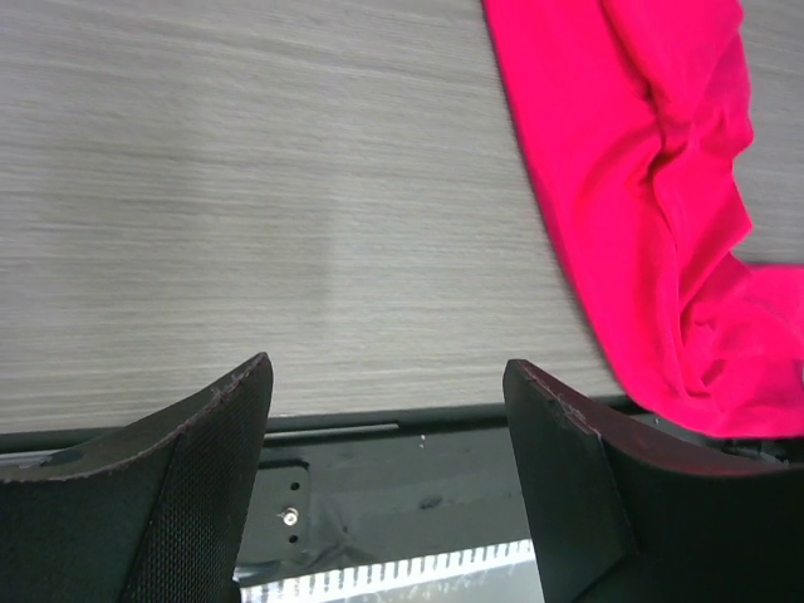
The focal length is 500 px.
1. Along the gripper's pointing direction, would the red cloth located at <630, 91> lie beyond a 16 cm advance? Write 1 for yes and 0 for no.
1
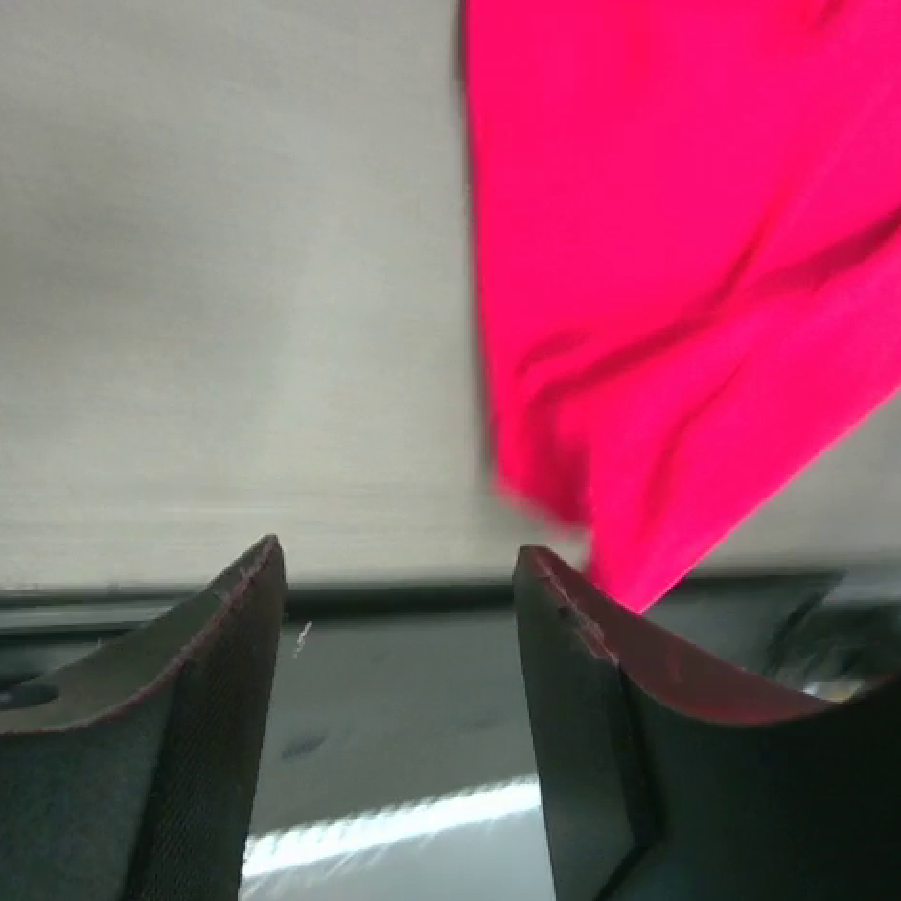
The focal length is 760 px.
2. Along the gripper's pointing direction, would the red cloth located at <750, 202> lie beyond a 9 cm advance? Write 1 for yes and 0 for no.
1
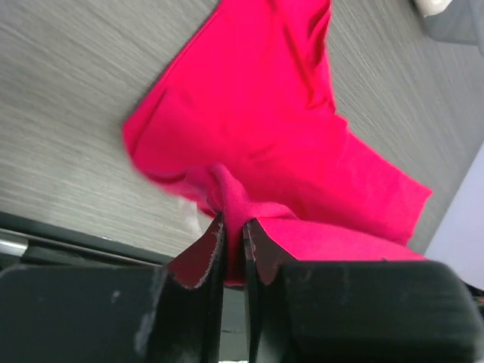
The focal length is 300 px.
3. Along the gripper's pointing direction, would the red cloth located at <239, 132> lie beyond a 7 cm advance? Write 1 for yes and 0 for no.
1
